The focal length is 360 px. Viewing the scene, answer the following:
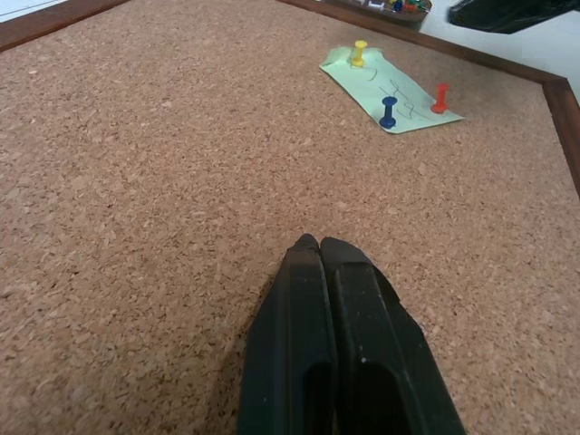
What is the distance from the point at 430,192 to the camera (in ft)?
0.457

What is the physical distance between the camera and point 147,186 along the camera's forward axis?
0.383ft

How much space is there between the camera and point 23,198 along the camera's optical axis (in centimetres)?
10.5

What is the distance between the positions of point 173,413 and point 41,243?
0.059 meters

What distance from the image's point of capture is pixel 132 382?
7.8 cm

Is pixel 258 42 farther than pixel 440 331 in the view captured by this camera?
Yes

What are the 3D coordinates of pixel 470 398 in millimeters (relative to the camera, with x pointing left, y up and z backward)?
(-45, -45, -89)

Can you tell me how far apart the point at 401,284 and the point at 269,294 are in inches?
1.91

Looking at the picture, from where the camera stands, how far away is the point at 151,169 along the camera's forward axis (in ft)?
0.400

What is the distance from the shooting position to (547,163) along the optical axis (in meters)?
0.169

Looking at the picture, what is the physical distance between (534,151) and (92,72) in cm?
21.0

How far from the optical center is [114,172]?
118 mm

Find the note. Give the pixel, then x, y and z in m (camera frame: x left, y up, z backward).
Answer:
(390, 85), at (-0.054, 0.073, -0.194)

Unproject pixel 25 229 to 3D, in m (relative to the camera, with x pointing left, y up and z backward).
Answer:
(0.074, -0.003, -0.098)

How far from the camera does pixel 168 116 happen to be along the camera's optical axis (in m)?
0.143

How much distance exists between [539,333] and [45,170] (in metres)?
0.161

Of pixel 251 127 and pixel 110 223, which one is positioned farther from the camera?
pixel 251 127
